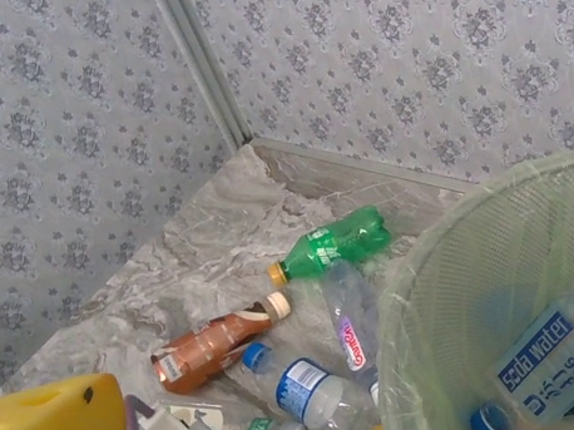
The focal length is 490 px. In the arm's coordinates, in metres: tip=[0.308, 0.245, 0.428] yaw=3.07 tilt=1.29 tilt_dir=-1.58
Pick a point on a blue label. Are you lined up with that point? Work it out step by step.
Blue label: at (307, 390)
Going straight down, the gripper lands: below the picture
Offset right in the picture ~ -0.130 m
Offset up in the picture ~ 0.191 m
Picture right, in the arm's axes = (cos(yaw), sin(yaw)) = (cos(3.07), sin(3.07)) = (-0.997, 0.072)
Picture up, in the arm's axes = (-sin(yaw), cos(yaw)) = (-0.072, -0.997)
Move = offset right * picture right + offset up * picture up = -0.130 * (-0.997, 0.072) + 0.191 * (-0.072, -0.997) = (0.116, -0.200) m
Target = tip + move = (0.308, 0.245) + (0.116, -0.200) = (0.424, 0.045) m
Length of the move = sqrt(0.116**2 + (-0.200)**2) = 0.231 m
Lined up (within 0.02 m)? 0.231 >= 0.02, so no
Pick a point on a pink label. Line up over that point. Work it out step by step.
Pink label: at (349, 332)
Going straight down, the gripper lands: below the picture
Offset right in the picture ~ -0.089 m
Offset up in the picture ~ 0.253 m
Picture right, in the arm's axes = (cos(yaw), sin(yaw)) = (cos(3.07), sin(3.07)) = (-0.997, 0.072)
Picture up, in the arm's axes = (-sin(yaw), cos(yaw)) = (-0.072, -0.997)
Move = offset right * picture right + offset up * picture up = -0.089 * (-0.997, 0.072) + 0.253 * (-0.072, -0.997) = (0.071, -0.259) m
Target = tip + move = (0.308, 0.245) + (0.071, -0.259) = (0.379, -0.014) m
Length of the move = sqrt(0.071**2 + (-0.259)**2) = 0.269 m
Lined up before the move (within 0.02 m)? 0.269 >= 0.02, so no
